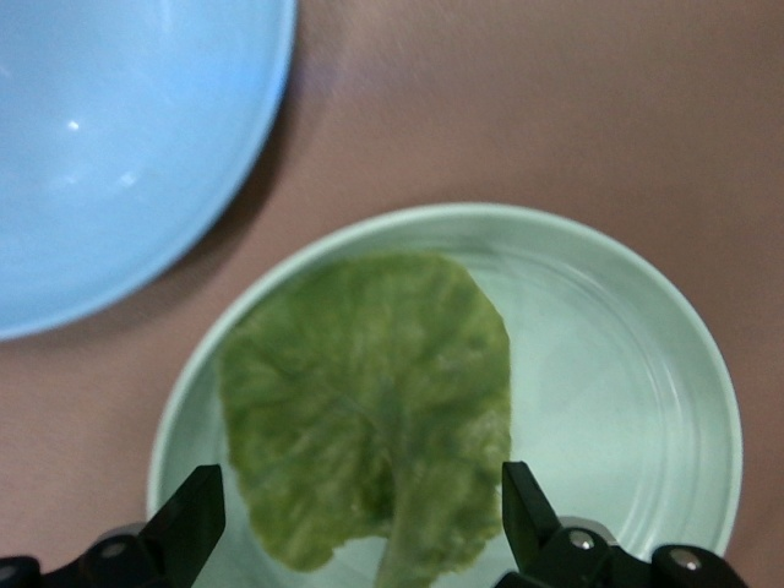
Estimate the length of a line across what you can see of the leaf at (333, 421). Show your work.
Real size ~ 9.6 cm
Endpoints: (227, 424), (509, 417)
Size in pixels = sqrt((509 - 227)**2 + (424 - 417)**2) = 282 px
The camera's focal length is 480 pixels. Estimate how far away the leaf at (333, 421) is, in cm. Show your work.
Depth = focal length * real size / size in pixels = 480 * 9.6 / 282 = 16.3 cm
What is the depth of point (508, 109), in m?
0.161
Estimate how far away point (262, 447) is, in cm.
15.9
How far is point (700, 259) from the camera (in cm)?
17.6
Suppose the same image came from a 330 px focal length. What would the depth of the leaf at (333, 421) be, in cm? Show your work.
Depth = focal length * real size / size in pixels = 330 * 9.6 / 282 = 11.2 cm
